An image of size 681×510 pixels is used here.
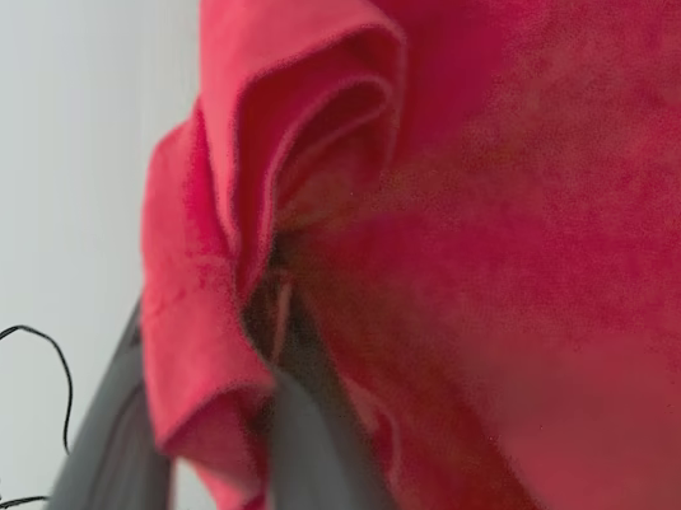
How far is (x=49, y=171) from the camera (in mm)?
873

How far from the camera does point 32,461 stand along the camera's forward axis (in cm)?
80.5

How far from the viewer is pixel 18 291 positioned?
0.853 m

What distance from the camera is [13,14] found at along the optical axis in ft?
2.797

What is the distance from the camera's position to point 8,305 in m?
0.844

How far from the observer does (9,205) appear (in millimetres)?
860

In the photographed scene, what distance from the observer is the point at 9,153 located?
858 millimetres

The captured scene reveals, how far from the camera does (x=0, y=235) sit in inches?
33.73

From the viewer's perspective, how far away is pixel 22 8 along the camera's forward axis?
33.79 inches
